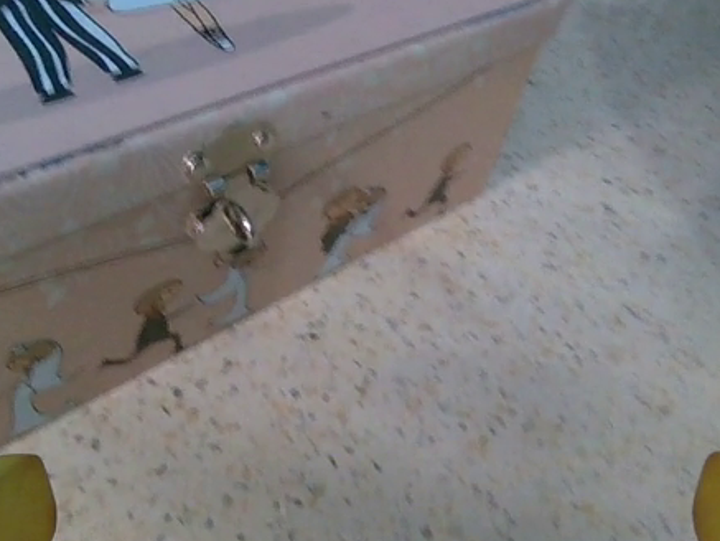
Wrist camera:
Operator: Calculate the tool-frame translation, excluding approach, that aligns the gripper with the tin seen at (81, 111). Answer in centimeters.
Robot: 5.6 to the left / 4.1 up
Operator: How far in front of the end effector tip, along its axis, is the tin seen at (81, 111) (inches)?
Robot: 2.2
